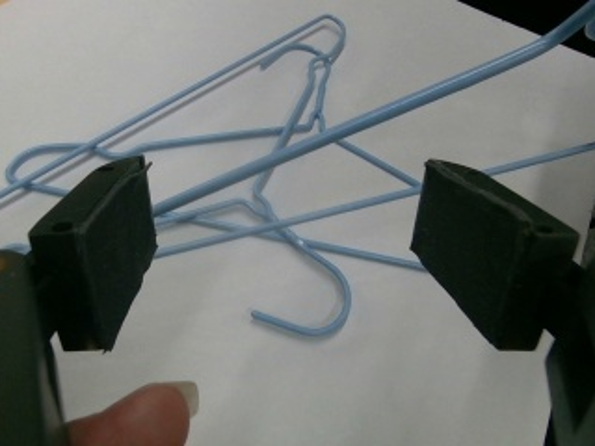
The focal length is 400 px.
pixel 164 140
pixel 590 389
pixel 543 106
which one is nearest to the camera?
pixel 590 389

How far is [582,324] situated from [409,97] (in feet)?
0.953

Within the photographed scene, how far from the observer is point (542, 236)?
0.259ft

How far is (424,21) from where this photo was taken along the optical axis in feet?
1.361

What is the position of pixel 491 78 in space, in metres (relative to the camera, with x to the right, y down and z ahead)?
(0.177, -0.133, 0.386)

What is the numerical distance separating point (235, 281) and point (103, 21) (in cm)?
26.8

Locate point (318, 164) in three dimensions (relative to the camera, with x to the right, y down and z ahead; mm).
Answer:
(15, -43, 300)

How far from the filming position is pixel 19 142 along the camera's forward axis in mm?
259

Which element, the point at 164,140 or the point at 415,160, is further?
the point at 415,160

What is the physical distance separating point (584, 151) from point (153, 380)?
37.7cm

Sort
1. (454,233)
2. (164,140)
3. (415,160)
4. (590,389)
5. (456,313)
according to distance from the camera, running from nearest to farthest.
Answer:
(590,389) → (454,233) → (456,313) → (164,140) → (415,160)

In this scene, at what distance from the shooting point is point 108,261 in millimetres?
79

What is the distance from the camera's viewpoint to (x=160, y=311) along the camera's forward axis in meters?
0.223

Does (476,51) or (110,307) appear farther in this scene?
(476,51)

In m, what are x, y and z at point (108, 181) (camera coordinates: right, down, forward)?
(-0.043, -0.009, 0.087)

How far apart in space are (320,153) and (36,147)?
7.89 inches

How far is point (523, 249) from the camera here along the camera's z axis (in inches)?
3.17

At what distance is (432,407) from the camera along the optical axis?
0.229m

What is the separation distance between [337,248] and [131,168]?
18.5 centimetres

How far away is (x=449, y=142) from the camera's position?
0.336 metres

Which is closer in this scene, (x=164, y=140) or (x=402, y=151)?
(x=164, y=140)

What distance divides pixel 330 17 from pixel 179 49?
5.96 inches

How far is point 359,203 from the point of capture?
0.290 meters
